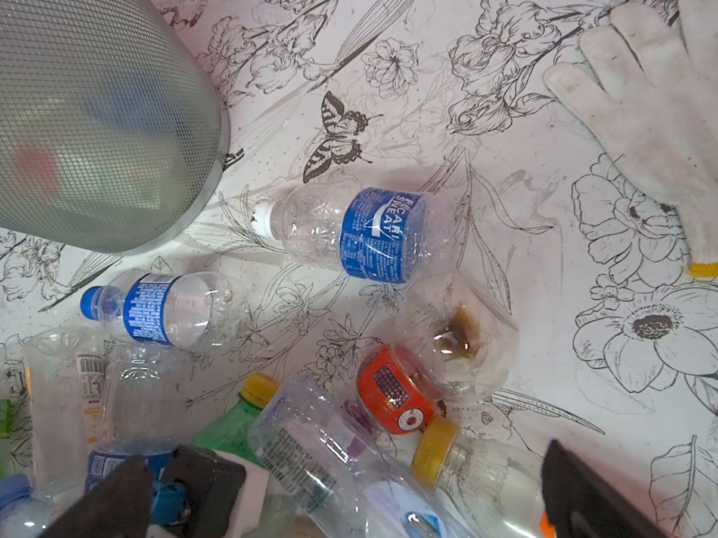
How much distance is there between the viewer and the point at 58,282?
42.9cm

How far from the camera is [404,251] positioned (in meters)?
0.276

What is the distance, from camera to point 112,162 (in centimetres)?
29.5

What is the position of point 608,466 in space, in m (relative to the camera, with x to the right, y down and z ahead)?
(0.159, 0.117, 0.268)

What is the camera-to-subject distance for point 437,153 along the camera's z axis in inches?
13.69

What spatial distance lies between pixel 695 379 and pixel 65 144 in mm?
436

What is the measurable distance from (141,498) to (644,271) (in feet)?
1.046

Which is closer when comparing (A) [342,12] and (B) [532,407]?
(B) [532,407]

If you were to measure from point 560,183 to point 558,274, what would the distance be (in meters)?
0.068

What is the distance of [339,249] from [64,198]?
20.7 cm

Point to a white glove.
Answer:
(700, 116)

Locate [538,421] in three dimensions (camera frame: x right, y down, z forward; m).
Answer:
(0.122, 0.096, 0.283)

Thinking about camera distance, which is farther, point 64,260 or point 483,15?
point 64,260

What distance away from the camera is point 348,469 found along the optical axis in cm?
24.5

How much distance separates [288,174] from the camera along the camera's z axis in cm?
38.3

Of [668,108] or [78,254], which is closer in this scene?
[668,108]

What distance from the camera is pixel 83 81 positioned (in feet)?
0.819

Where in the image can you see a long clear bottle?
(372, 499)

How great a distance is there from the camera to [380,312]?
1.078 feet
